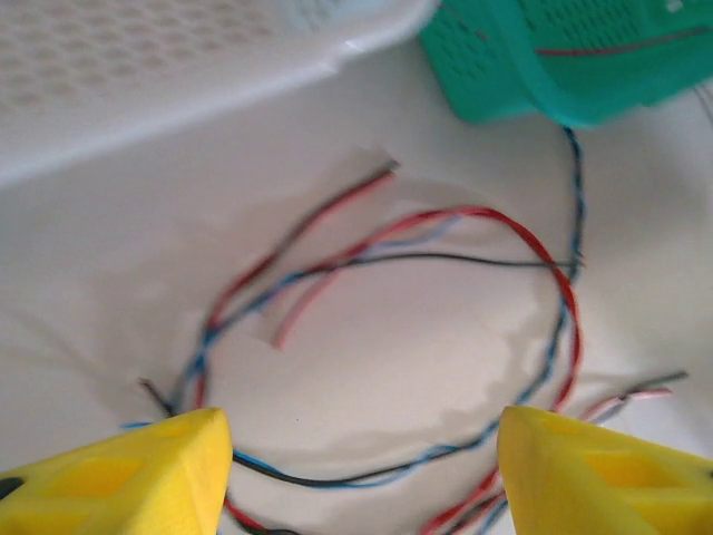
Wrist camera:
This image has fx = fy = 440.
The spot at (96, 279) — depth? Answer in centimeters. 22.4 centimeters
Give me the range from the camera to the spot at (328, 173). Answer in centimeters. 26.2 centimeters
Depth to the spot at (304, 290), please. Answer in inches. 10.0 inches
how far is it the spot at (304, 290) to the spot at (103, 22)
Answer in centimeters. 17.7 centimeters
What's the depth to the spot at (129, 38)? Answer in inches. 9.1 inches
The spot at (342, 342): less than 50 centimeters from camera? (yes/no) yes
